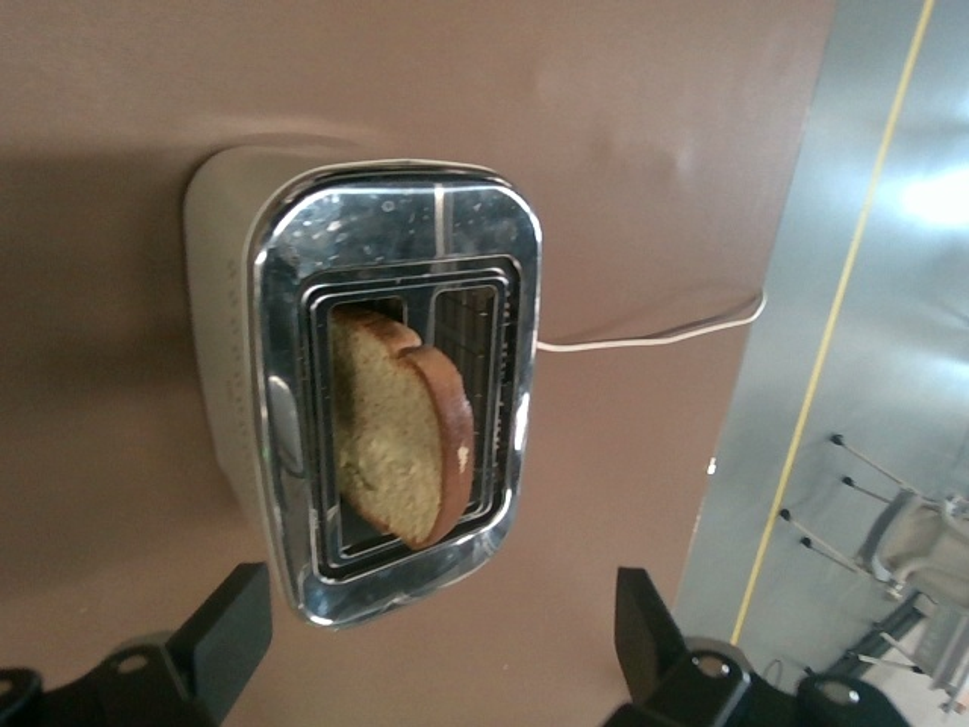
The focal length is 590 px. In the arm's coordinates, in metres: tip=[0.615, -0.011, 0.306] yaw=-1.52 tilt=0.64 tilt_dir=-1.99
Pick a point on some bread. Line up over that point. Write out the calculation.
Bread: pixel (401, 430)
Going straight down, the gripper lands at: (299, 407)
Gap right in the image ≈ 0.037 m
Gap up in the image ≈ -0.012 m
Image right, in the arm's axes = (cos(yaw), sin(yaw)) = (cos(-1.52), sin(-1.52)) = (0.051, -0.999)
Image up, in the arm's axes = (-sin(yaw), cos(yaw)) = (0.999, 0.051)
Move = gap right × image right + gap up × image up = 0.037 × (0.051, -0.999) + (-0.012) × (0.999, 0.051) = (-0.010, -0.038) m
Target = tip + move = (0.615, -0.011) + (-0.010, -0.038) = (0.605, -0.049) m
Distance to move = √((-0.010)² + (-0.038)²) = 0.039 m
Lined up already (within 0.02 m)? 0.039 ≥ 0.02, so no
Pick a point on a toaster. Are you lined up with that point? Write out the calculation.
Toaster: pixel (385, 227)
Going straight down, the gripper lands at: (299, 407)
Gap right in the image ≈ 0.046 m
Gap up in the image ≈ 0.076 m
Image right, in the arm's axes = (cos(yaw), sin(yaw)) = (cos(-1.52), sin(-1.52)) = (0.051, -0.999)
Image up, in the arm's axes = (-sin(yaw), cos(yaw)) = (0.999, 0.051)
Move = gap right × image right + gap up × image up = 0.046 × (0.051, -0.999) + 0.076 × (0.999, 0.051) = (0.078, -0.042) m
Target = tip + move = (0.615, -0.011) + (0.078, -0.042) = (0.693, -0.053) m
Distance to move = √(0.078² + (-0.042)²) = 0.089 m
Lined up (within 0.02 m)? 0.089 ≥ 0.02, so no
